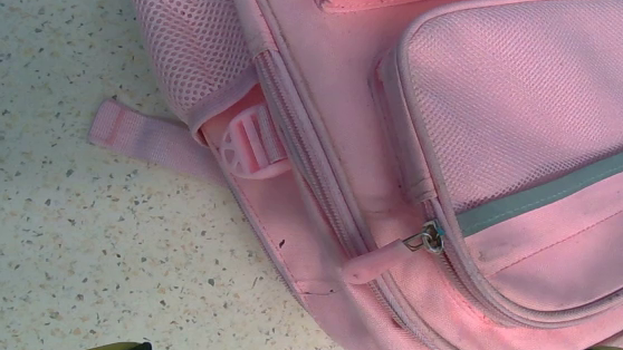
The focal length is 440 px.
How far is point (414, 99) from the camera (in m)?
0.17
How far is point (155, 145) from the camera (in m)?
0.25
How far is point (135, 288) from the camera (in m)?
0.24
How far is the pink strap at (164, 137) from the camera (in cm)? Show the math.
Physical size ≈ 2.5 cm
Edges: (155, 163), (170, 122)
Apparent size = √((170 - 155)² + (163 - 122)²) = 44 px
Distance from the camera = focal length × physical size / apparent size = 440 × 2.5 / 44 = 25.0 cm
